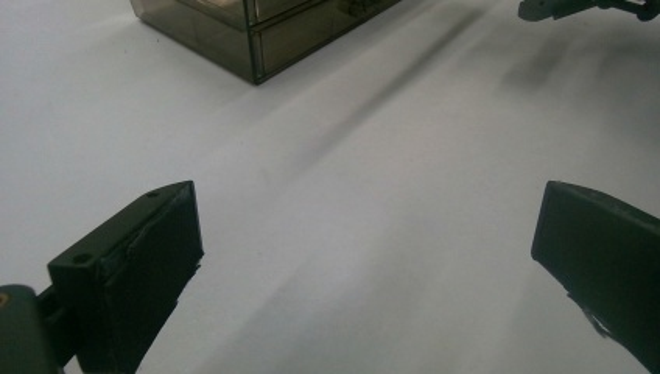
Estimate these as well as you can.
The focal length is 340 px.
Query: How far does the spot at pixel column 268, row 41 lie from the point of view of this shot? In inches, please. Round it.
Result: The distance from the camera to the spot at pixel column 268, row 41 is 8 in.
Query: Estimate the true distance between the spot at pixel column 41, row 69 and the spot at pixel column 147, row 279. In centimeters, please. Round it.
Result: From the spot at pixel column 41, row 69 to the spot at pixel column 147, row 279 it is 24 cm.
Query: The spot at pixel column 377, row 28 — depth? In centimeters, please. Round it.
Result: The distance from the camera to the spot at pixel column 377, row 28 is 28 cm.
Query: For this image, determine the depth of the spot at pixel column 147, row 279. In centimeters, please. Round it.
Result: The spot at pixel column 147, row 279 lies at roughly 7 cm from the camera.
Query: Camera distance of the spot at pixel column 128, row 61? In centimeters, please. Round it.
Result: Looking through the camera, the spot at pixel column 128, row 61 is about 23 cm away.
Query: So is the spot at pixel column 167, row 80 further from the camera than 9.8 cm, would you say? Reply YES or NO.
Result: YES
